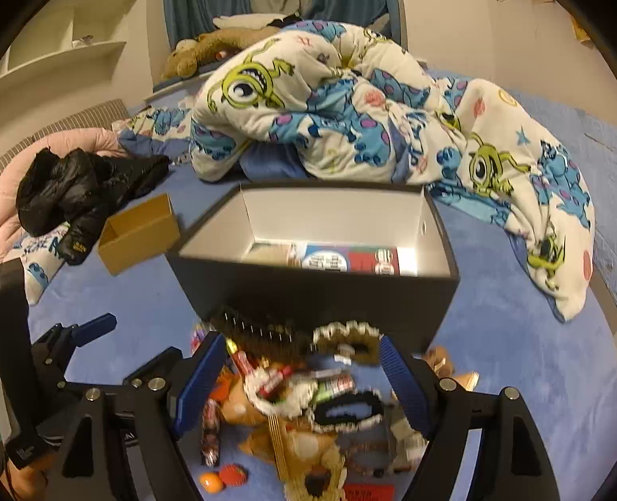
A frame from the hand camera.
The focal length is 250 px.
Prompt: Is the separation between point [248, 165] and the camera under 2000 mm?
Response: Yes.

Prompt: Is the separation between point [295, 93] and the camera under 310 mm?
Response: No.

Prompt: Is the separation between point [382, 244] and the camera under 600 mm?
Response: Yes.

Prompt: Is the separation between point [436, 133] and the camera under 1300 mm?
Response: Yes.

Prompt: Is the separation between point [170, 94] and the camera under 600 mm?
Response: No.

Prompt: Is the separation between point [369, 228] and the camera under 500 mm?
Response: Yes.

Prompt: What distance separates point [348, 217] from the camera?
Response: 392 mm.

